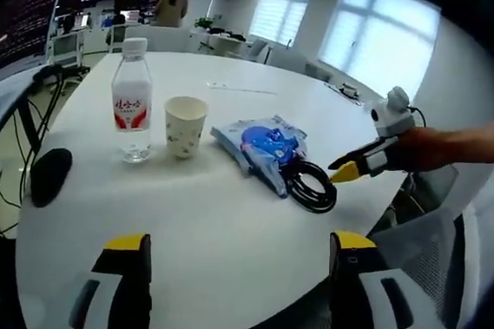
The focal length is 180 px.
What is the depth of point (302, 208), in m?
0.266
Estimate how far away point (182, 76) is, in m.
0.579
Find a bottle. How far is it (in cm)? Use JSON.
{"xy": [132, 85], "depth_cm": 17.2}
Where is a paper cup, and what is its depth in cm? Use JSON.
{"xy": [186, 111], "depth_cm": 24.1}
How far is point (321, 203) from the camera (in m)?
0.274
